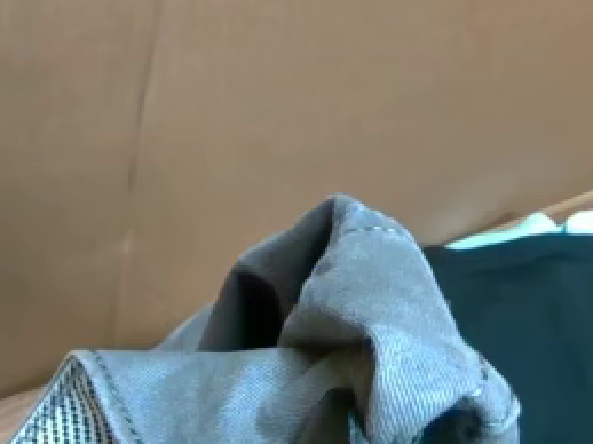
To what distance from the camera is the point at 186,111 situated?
1.443 feet

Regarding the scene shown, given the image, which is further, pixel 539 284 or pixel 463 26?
pixel 539 284

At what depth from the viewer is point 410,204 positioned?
0.692m

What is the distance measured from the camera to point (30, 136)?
1.298 ft

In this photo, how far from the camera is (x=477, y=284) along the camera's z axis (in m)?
0.726

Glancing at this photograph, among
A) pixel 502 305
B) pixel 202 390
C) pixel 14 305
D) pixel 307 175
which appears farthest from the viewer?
pixel 502 305

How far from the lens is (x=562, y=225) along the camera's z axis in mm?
827

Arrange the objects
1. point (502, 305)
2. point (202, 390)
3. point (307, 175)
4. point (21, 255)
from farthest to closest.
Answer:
point (502, 305) → point (307, 175) → point (21, 255) → point (202, 390)

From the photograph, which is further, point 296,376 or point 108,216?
point 108,216

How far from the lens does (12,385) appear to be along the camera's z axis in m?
0.581

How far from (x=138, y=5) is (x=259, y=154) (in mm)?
166

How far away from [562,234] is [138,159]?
51.2 centimetres

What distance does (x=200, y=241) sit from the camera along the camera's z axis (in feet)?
1.832

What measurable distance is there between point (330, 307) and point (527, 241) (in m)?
0.709

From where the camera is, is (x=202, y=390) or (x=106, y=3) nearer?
(x=202, y=390)

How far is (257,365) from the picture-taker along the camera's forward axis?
0.362 ft

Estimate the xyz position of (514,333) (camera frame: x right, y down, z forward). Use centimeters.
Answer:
(20.8, 10.6, 69.9)

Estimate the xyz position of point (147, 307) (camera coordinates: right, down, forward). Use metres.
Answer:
(-0.111, 0.065, 0.594)

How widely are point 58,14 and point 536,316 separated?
0.539 meters

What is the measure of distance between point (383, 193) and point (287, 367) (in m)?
0.546

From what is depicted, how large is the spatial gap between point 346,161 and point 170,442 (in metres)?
0.479

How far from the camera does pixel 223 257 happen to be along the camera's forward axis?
1.952ft

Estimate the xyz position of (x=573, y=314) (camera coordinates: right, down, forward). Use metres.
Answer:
(0.278, 0.093, 0.725)
